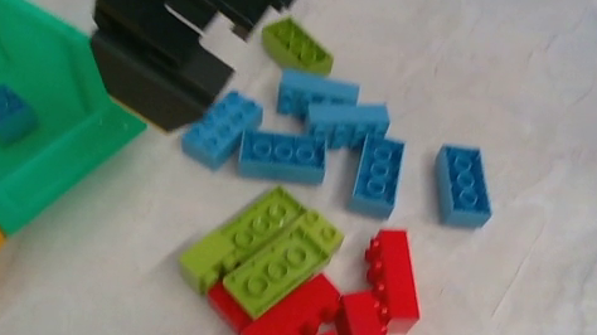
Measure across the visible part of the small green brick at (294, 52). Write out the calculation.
True size ≈ 3.8 cm
Endpoints: (282, 66), (310, 35)
Apparent size = √((310 - 282)² + (66 - 35)²) = 42 px
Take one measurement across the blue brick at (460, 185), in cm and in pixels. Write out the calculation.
True size ≈ 3.7 cm
Endpoints: (439, 188), (485, 183)
Apparent size = √((485 - 439)² + (188 - 183)²) = 46 px
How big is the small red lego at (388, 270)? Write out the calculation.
True size ≈ 6.8 cm
Endpoints: (383, 229), (398, 333)
Apparent size = √((398 - 383)² + (333 - 229)²) = 105 px
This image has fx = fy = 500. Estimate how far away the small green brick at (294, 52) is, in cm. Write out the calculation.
Depth = focal length · true size / apparent size = 500 · 3.8 / 42 = 45.2 cm
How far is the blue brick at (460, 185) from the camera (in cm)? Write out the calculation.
Depth = focal length · true size / apparent size = 500 · 3.7 / 46 = 40.2 cm
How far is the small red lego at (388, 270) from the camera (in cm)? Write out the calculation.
Depth = focal length · true size / apparent size = 500 · 6.8 / 105 = 32.4 cm
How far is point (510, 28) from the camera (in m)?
0.525
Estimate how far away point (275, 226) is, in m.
0.349
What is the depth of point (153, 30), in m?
0.211
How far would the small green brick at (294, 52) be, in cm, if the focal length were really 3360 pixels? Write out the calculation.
Depth = focal length · true size / apparent size = 3360 · 3.8 / 42 = 304.0 cm
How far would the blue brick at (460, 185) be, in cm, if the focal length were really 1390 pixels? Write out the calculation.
Depth = focal length · true size / apparent size = 1390 · 3.7 / 46 = 111.8 cm
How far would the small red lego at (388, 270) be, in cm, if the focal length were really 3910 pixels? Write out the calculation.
Depth = focal length · true size / apparent size = 3910 · 6.8 / 105 = 253.2 cm
